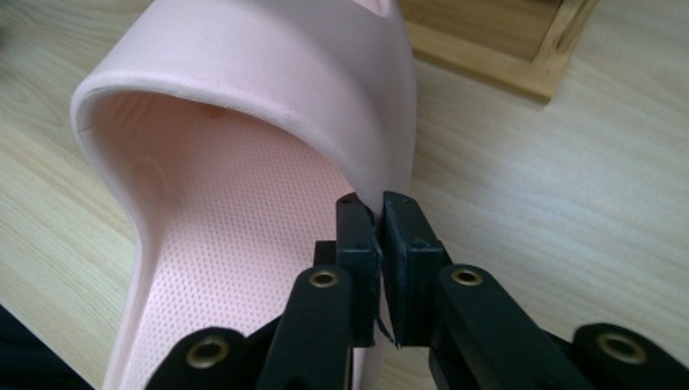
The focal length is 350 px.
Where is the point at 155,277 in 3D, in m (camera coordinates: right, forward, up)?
(-0.086, 0.160, -0.037)

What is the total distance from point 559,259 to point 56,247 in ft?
1.102

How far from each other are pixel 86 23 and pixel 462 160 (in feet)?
1.156

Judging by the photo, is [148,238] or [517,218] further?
[517,218]

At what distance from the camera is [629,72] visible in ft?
0.770

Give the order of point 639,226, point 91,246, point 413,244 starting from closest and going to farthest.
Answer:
1. point 413,244
2. point 639,226
3. point 91,246

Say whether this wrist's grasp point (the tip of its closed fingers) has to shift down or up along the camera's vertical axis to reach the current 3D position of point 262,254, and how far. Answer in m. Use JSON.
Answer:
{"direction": "down", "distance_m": 0.020}

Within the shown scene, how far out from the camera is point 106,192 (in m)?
0.260

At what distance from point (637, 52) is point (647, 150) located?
0.073m

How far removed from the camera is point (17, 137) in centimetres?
29.0

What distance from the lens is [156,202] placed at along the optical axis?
0.163 metres

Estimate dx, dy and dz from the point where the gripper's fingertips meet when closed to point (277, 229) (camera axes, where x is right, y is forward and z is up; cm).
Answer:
(-3.9, 4.8, -0.9)

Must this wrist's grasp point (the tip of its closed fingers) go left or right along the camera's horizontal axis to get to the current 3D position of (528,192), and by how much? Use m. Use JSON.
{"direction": "right", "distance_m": 0.106}

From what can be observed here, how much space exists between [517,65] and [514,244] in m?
0.122

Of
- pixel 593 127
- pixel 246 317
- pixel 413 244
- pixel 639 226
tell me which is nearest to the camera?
pixel 413 244

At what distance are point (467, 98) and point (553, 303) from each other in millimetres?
140

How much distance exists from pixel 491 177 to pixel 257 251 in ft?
0.502

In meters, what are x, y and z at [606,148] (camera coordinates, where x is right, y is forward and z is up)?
(0.166, 0.221, 0.029)

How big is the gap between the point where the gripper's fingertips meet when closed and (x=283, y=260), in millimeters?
62

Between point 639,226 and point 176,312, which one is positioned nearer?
point 176,312

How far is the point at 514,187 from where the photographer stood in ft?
0.726

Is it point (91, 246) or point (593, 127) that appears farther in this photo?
point (91, 246)

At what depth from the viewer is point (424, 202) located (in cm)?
22.6

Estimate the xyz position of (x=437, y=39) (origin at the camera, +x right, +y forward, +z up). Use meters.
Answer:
(0.068, 0.257, 0.113)

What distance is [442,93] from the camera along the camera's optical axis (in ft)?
0.815

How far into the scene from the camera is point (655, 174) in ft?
0.696

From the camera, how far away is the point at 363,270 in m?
0.075
